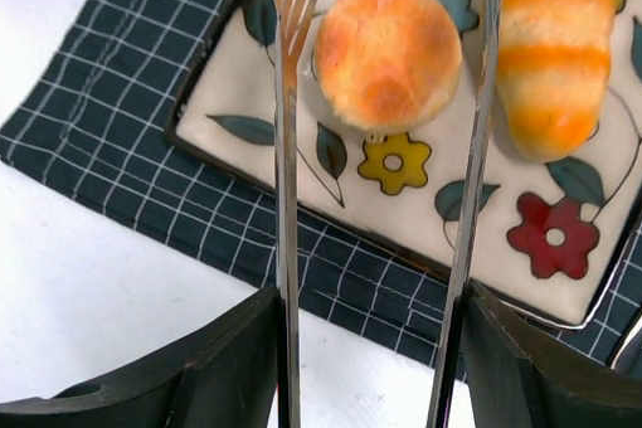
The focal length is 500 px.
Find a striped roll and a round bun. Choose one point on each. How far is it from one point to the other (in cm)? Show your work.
Striped roll: pixel (558, 38), depth ~ 20.5 cm
Round bun: pixel (388, 54), depth ~ 20.1 cm
Difference across the image ~ 7.1 cm
Depth difference = 20.5 - 20.1 = 0.4 cm
Straight-line distance = sqrt(difference across the image**2 + depth difference**2) = sqrt(7.1**2 + 0.4**2) = 7.1 cm
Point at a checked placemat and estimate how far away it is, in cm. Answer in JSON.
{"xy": [111, 88], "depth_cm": 24.2}
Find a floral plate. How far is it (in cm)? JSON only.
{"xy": [230, 76], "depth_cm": 23.0}
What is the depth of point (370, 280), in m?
0.23
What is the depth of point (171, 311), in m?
0.23
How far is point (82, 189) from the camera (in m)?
0.24
